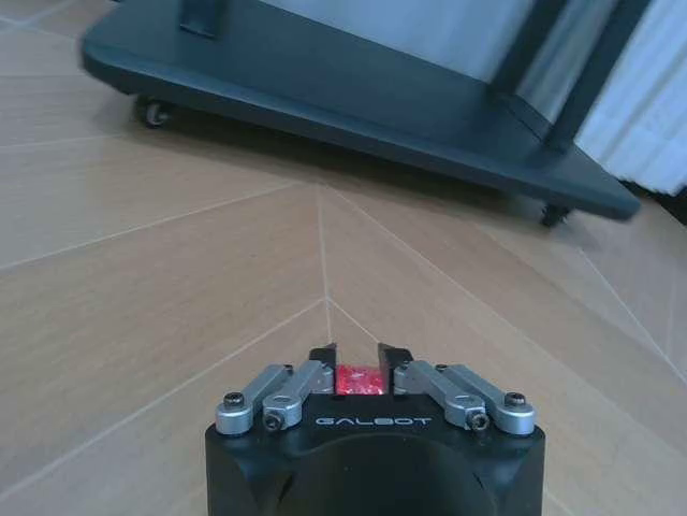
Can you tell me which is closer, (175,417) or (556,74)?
(175,417)

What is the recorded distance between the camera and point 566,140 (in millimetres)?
622

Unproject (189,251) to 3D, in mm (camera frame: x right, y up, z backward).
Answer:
(-126, 10, -354)

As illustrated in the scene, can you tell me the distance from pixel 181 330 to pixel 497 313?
0.306 meters

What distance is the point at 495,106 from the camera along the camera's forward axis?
70.8 cm

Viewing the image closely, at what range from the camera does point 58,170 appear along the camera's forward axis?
0.370 metres

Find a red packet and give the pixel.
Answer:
[360,381]

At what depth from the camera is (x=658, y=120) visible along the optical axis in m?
0.784

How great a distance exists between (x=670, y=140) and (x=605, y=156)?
0.115 metres

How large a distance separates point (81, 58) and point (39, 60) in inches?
6.95

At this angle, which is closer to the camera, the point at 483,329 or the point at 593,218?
the point at 483,329

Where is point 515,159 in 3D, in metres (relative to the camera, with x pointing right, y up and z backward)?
(0.226, 0.133, -0.536)

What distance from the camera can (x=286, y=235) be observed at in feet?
1.354

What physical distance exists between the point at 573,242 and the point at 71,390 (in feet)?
2.116

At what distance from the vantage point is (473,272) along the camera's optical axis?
1.563ft

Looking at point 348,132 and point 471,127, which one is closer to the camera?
point 348,132

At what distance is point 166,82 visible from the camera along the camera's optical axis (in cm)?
39.1

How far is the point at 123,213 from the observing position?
359mm
